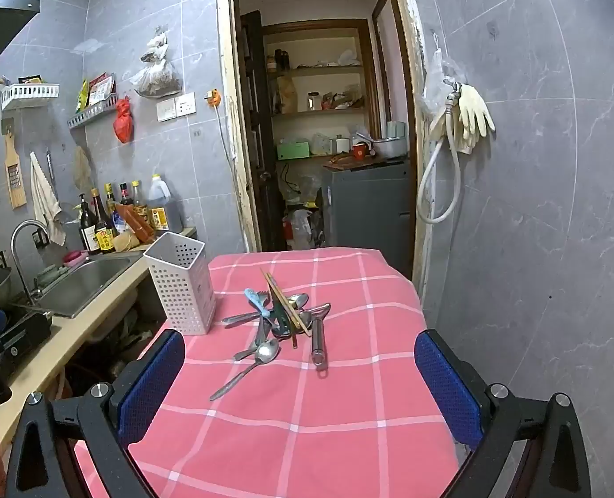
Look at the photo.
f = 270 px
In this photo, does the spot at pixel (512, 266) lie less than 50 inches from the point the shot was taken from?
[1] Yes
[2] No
[1]
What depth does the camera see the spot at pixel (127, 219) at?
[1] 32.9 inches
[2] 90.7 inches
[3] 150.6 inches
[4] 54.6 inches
[1]
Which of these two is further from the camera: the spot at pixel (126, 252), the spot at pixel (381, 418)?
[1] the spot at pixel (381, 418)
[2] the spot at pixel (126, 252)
[2]
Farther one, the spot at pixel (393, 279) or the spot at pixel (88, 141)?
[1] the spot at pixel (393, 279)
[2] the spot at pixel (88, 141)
[2]
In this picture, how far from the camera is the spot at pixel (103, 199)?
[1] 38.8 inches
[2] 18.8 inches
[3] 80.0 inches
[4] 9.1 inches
[1]
